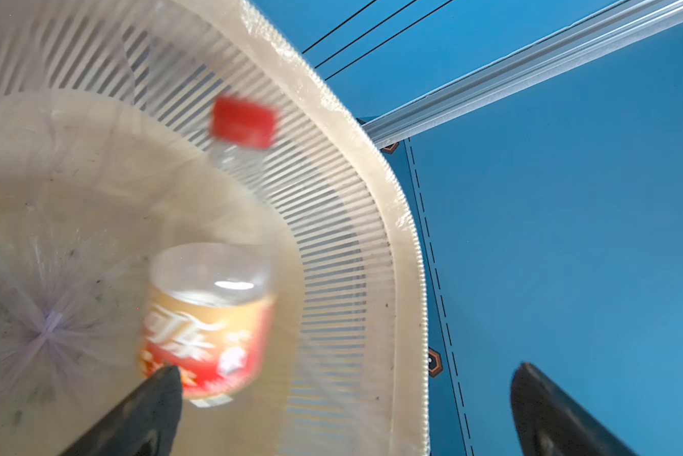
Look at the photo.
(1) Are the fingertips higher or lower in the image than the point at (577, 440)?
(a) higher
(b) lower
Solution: (a)
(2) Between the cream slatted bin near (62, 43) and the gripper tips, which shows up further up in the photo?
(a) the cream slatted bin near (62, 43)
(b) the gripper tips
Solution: (a)
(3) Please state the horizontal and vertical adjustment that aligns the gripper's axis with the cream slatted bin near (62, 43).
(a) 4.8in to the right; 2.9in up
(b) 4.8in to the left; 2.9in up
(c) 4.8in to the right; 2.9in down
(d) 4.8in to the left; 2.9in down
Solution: (b)
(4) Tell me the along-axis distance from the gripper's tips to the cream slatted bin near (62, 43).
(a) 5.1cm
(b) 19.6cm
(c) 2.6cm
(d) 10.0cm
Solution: (d)
